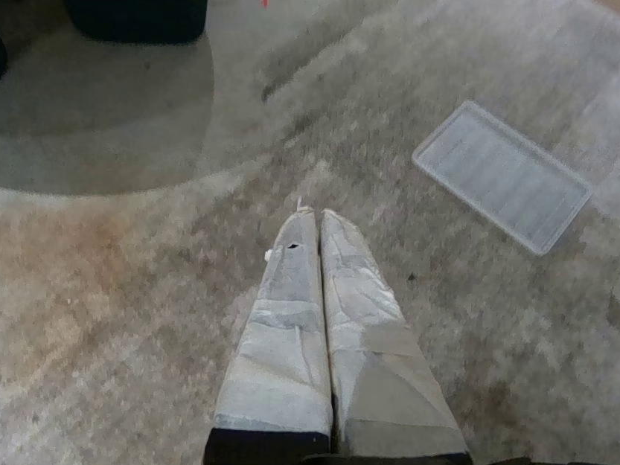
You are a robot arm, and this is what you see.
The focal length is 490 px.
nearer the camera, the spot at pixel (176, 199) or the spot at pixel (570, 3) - The spot at pixel (176, 199).
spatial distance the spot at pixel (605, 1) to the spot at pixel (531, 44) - 9.7 in.
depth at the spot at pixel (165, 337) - 26.3 in.
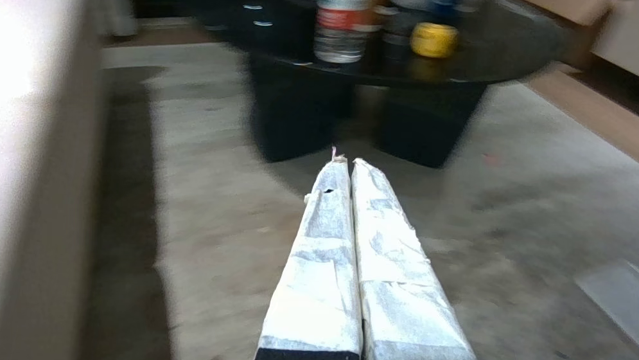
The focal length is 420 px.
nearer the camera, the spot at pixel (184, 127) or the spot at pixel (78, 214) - The spot at pixel (78, 214).
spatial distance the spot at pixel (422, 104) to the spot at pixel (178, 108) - 31.7 in.
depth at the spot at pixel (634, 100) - 70.4 in.
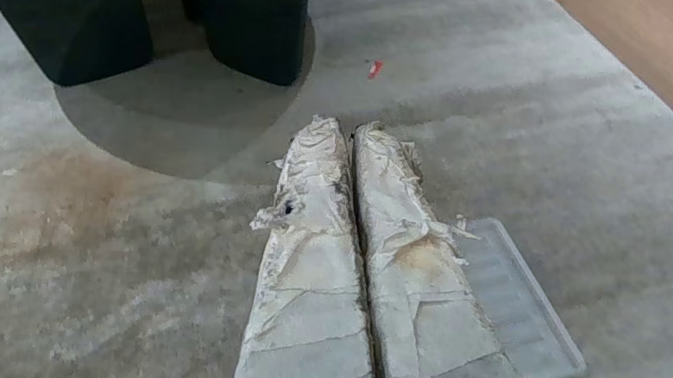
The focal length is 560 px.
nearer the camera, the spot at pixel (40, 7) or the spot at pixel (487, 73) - The spot at pixel (40, 7).
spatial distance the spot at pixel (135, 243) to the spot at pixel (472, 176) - 23.4 in.
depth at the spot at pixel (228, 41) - 46.3 in.
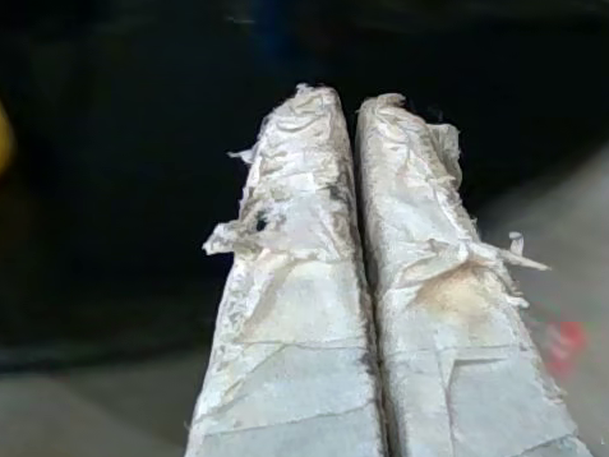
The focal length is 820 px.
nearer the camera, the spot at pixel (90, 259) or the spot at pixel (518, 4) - The spot at pixel (90, 259).
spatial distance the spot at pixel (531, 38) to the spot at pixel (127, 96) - 9.4 in.
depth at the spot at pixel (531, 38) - 19.0 in.
